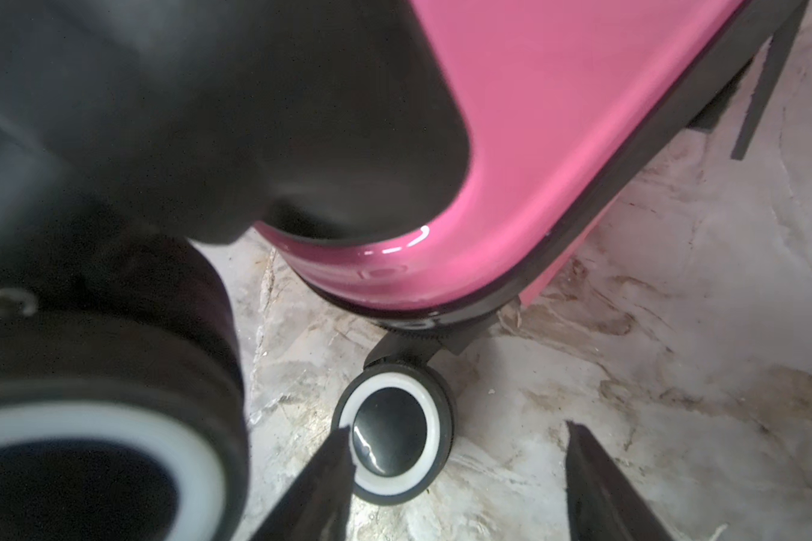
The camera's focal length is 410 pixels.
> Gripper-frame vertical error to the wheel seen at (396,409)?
57 mm down
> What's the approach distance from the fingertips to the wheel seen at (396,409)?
approximately 57 mm
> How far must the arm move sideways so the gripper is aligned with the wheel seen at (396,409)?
27 mm to the left
